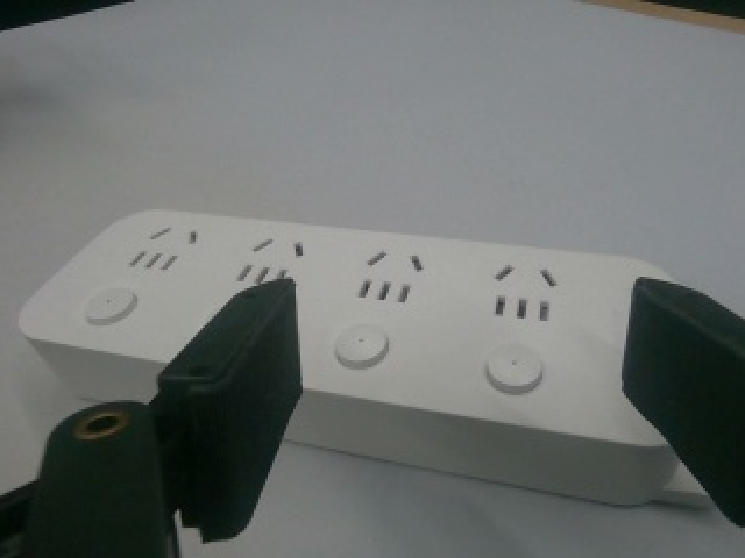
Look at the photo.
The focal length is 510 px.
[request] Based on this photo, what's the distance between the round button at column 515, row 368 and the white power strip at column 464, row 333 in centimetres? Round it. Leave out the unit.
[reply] 2
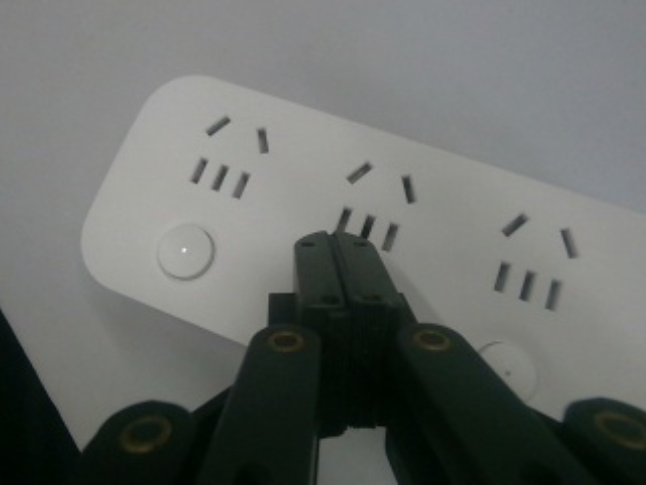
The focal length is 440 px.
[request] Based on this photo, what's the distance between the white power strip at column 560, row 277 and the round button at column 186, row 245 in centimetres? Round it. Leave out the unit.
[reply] 10
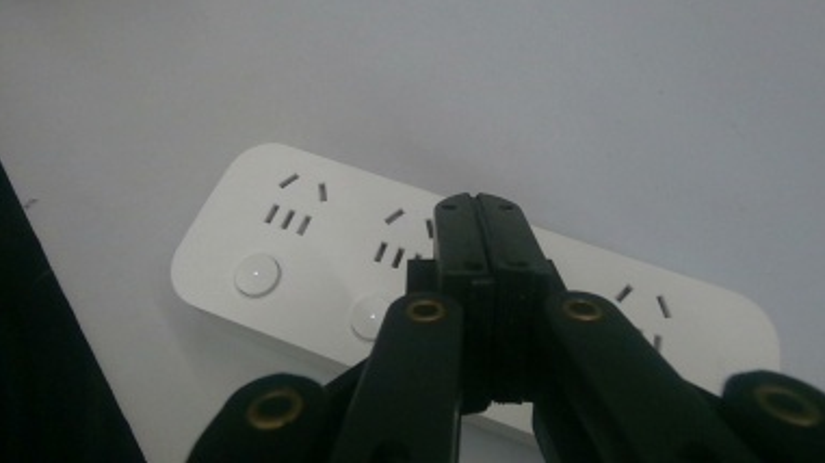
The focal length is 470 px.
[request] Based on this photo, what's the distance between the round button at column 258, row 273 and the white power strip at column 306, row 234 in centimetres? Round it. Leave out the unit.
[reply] 2
